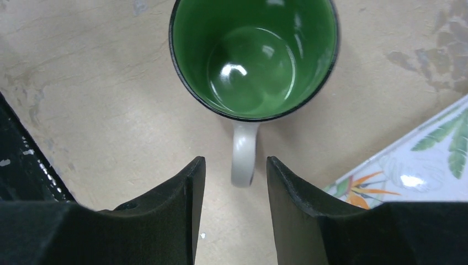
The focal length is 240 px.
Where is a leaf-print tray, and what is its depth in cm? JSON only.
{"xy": [416, 171], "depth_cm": 24.1}
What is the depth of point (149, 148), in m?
0.256
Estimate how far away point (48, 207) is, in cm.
3.4
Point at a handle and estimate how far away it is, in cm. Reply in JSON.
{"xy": [246, 129], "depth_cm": 15.1}
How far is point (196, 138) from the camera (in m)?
0.254
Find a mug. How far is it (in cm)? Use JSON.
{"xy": [254, 47], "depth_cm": 22.8}
